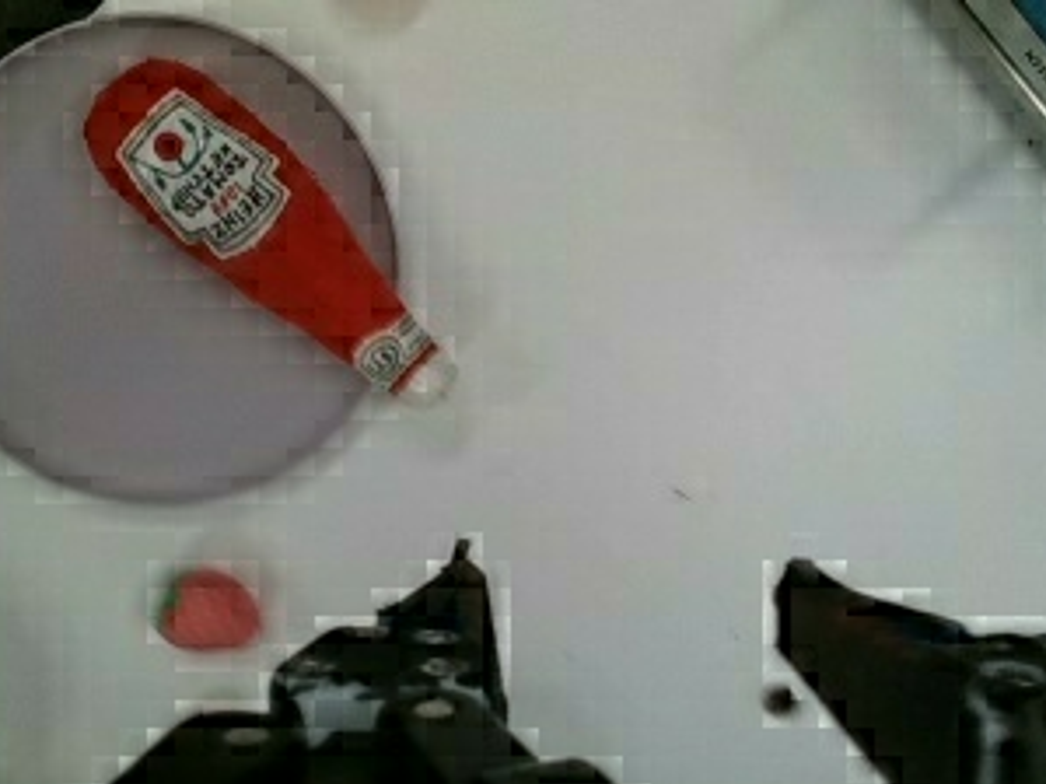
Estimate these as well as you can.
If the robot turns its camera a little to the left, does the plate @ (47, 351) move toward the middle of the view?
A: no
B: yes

B

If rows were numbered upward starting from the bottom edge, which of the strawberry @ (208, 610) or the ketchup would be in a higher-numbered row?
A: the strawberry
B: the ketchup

B

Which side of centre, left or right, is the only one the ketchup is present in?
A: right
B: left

B

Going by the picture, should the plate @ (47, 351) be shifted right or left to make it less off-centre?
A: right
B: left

A

